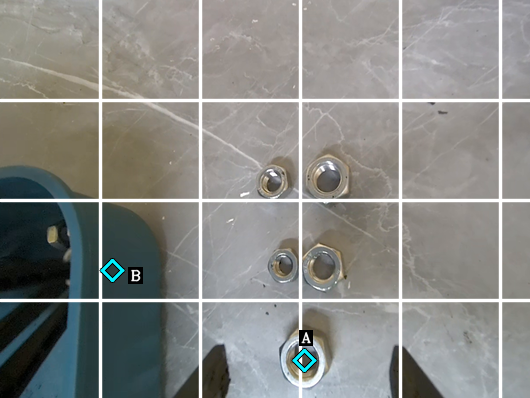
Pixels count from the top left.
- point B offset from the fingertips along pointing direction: 45mm
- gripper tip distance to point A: 67mm
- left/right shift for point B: 91mm left
